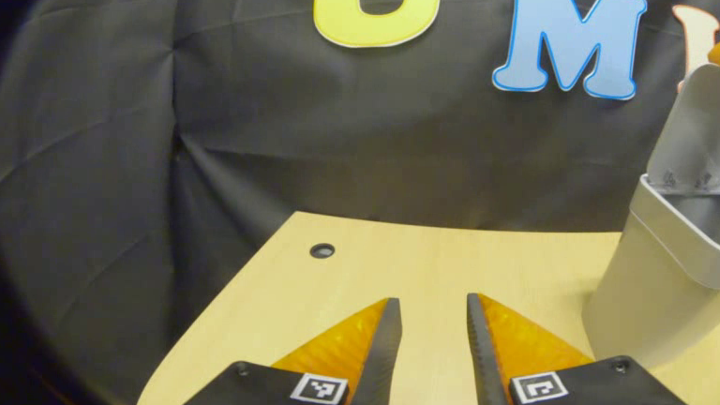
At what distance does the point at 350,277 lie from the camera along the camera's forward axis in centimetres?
59.6

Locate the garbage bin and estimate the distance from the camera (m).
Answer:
(657, 292), 0.204 m

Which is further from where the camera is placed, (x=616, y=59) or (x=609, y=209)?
(x=609, y=209)

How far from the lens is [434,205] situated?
2.266ft

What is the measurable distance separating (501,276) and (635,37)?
67.9 cm

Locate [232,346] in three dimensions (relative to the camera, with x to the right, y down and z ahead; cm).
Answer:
(-23.2, 27.9, 42.6)

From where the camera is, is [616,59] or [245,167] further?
[245,167]

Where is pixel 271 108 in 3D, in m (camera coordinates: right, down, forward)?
(-0.224, -0.245, 0.674)

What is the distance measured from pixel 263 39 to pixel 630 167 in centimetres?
95.4

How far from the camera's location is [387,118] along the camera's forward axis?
61.2cm

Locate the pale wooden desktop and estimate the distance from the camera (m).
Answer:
(432, 263), 0.617 m

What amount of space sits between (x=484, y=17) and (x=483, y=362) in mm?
628

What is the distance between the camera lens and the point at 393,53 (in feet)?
1.761

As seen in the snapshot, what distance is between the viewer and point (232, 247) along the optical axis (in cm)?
97.7

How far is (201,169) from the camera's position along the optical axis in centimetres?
82.5

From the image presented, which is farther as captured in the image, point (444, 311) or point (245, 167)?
point (245, 167)

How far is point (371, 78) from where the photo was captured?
22.67 inches

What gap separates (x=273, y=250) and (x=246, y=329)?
0.823 feet

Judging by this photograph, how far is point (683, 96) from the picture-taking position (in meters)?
0.184
